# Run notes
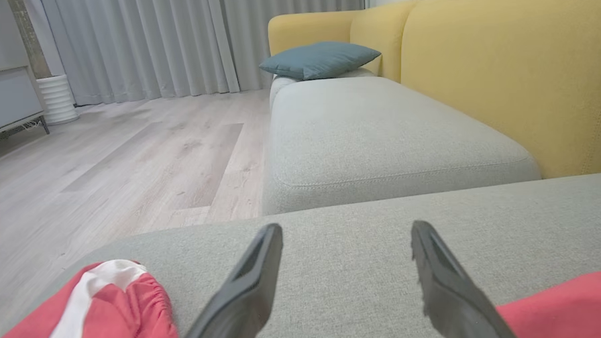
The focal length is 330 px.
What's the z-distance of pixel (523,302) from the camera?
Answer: Roughly 0.183 meters from the viewpoint.
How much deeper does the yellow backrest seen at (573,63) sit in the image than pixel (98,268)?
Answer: by 0.277 meters
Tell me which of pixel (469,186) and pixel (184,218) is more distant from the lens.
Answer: Pixel (184,218), it's more distant.
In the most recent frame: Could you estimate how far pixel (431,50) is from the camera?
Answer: Roughly 1.206 meters from the viewpoint.
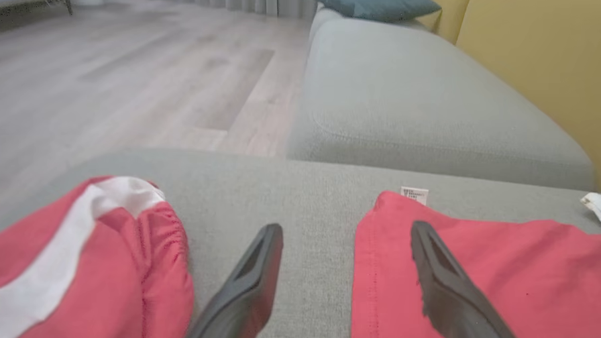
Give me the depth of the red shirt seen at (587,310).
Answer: Its depth is about 0.195 meters.
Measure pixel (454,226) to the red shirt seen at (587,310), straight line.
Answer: Around 0.112 meters, point to point.
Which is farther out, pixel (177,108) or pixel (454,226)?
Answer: Pixel (177,108) is farther.
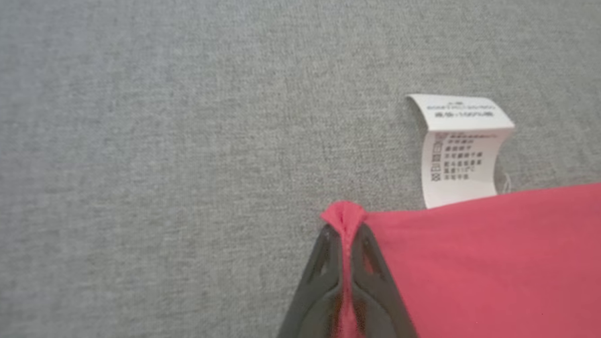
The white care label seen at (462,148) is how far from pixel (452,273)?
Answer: Approximately 0.040 meters.
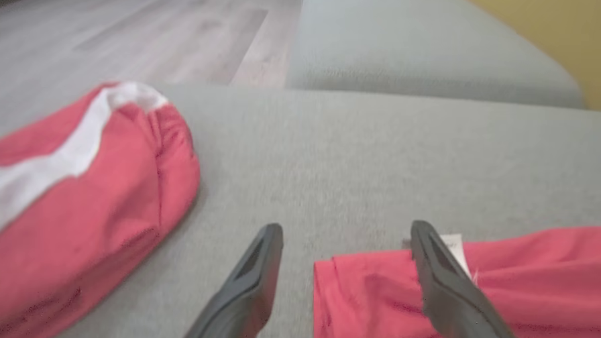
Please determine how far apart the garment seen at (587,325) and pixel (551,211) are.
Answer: It's about 0.096 meters.
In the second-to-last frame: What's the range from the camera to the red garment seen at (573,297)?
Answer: The camera is 0.085 meters from the red garment seen at (573,297).
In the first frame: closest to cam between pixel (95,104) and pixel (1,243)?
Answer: Pixel (1,243) sits closer.
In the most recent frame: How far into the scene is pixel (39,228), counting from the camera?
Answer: Close to 0.165 meters.
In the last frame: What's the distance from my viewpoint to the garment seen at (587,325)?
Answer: Around 0.142 meters.
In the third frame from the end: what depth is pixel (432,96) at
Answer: Roughly 0.625 meters.
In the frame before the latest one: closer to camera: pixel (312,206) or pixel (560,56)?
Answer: Pixel (312,206).
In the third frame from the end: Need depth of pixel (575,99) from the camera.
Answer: 0.659 meters from the camera.
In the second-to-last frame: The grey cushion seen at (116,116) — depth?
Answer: About 0.118 meters.
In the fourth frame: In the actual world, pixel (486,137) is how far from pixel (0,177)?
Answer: ~0.354 meters
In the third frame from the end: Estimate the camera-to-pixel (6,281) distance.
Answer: About 0.177 meters from the camera.
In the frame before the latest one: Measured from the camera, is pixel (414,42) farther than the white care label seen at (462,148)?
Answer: yes
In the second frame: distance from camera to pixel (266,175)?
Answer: Estimated at 0.348 meters.
